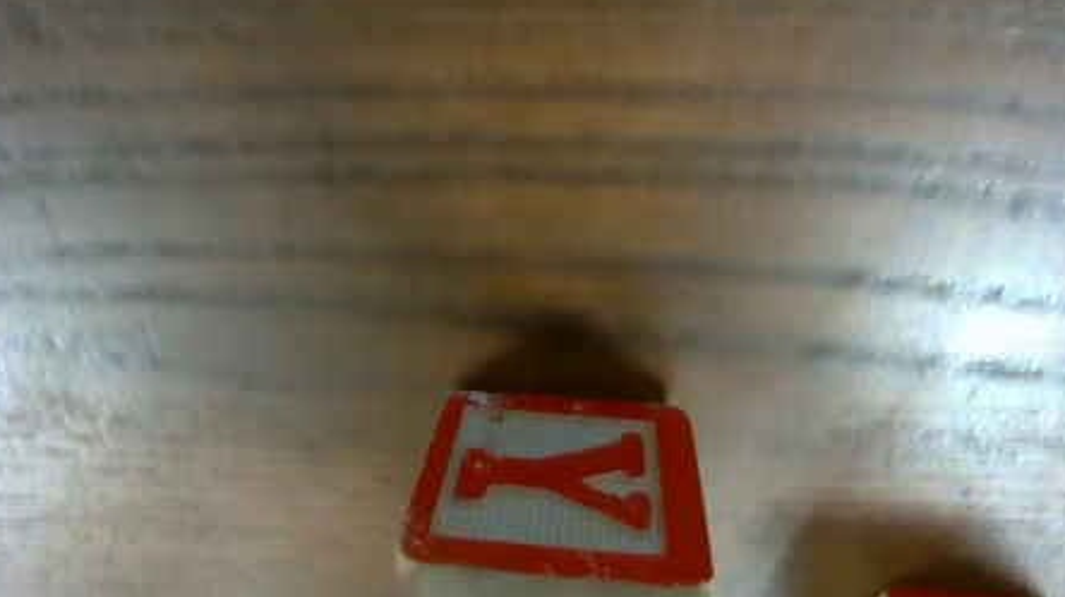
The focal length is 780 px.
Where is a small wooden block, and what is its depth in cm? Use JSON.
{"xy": [550, 579], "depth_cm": 7.2}
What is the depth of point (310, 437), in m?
0.101
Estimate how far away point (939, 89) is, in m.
0.077
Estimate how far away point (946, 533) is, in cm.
11.1
